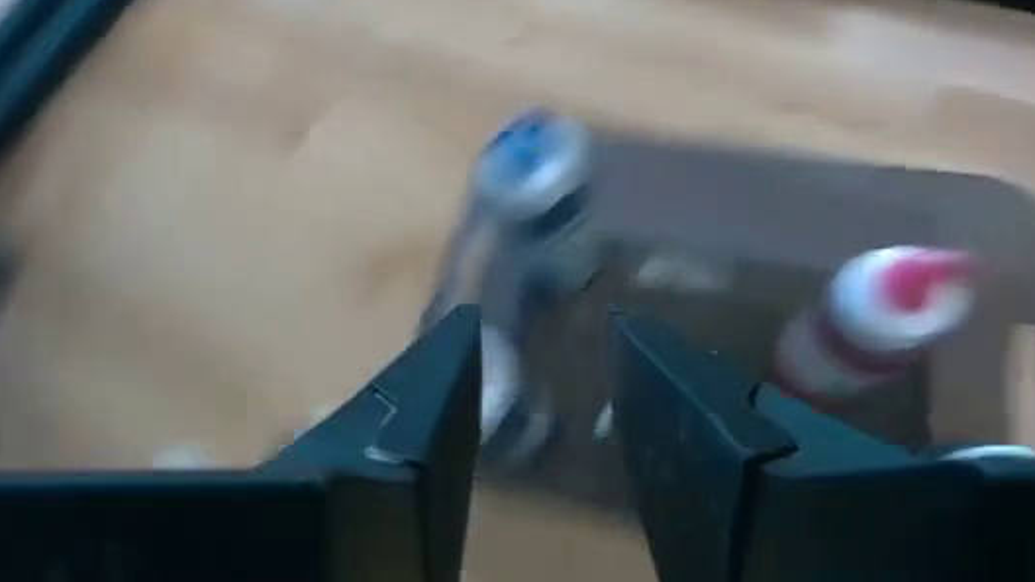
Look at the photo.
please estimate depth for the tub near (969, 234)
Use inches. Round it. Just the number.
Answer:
9
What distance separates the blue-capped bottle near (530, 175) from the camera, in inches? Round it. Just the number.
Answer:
9
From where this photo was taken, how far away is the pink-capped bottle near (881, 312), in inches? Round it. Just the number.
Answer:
7
